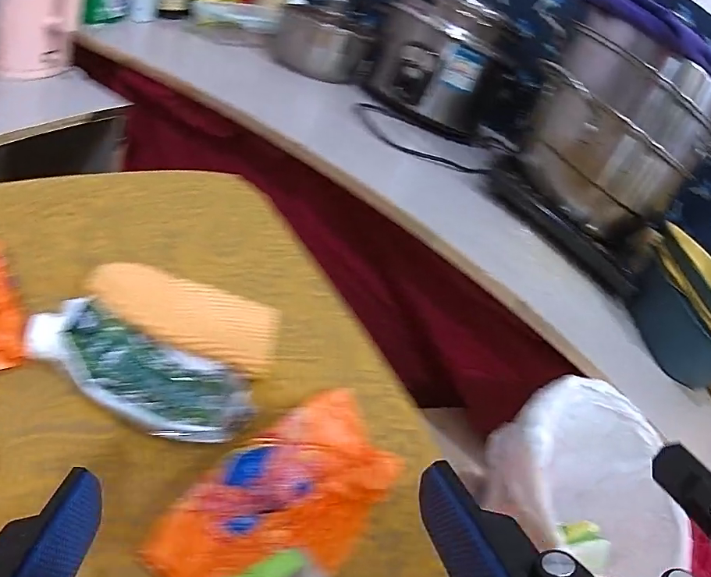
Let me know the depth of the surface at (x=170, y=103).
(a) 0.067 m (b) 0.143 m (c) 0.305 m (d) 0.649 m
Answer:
(d)
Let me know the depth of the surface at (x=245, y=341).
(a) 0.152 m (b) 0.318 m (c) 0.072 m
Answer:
(b)
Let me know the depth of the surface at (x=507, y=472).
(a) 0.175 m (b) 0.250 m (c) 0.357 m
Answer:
(c)
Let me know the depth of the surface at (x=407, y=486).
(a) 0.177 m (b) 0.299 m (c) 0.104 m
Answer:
(b)
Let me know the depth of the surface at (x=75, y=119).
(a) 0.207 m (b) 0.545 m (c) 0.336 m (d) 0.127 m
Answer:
(b)
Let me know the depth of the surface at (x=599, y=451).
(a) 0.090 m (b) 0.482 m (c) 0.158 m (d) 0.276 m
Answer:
(b)
